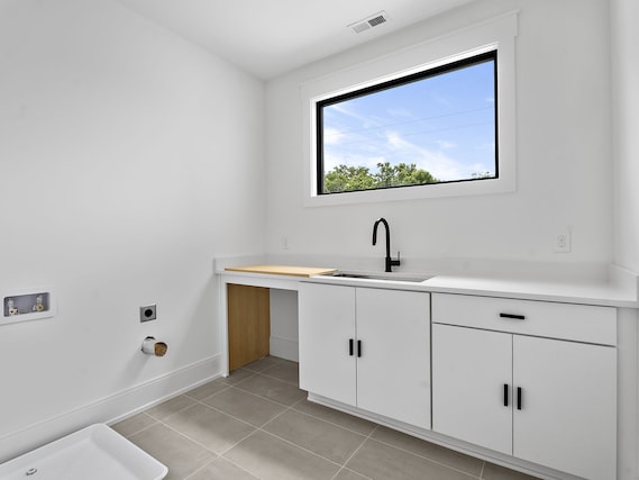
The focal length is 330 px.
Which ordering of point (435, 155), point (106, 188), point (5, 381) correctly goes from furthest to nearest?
point (435, 155), point (106, 188), point (5, 381)

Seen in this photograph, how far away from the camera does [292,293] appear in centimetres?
296

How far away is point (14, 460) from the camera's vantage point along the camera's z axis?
1490 millimetres

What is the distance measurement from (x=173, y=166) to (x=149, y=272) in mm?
754

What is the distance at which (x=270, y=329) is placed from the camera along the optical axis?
3.11 metres

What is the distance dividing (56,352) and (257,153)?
2.08 meters

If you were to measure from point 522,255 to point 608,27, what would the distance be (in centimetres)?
125

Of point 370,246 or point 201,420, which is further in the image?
point 370,246

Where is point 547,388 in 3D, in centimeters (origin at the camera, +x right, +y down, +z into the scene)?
(96, 63, 141)

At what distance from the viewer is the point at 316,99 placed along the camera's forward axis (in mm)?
2842

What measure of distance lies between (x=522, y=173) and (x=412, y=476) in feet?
5.61

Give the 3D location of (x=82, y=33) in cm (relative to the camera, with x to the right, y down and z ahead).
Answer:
(-135, -117, 185)

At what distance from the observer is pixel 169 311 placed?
7.51ft

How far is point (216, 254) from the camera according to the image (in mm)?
2633

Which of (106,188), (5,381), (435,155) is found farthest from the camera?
(435,155)

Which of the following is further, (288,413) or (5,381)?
(288,413)

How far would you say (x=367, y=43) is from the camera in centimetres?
251

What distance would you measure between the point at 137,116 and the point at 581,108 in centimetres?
261

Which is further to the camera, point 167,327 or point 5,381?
point 167,327

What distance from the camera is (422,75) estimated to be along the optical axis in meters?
2.38

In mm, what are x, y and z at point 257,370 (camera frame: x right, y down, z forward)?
(-519, 1088, 2744)

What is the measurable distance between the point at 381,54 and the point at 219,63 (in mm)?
1293

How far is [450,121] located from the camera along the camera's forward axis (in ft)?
7.58
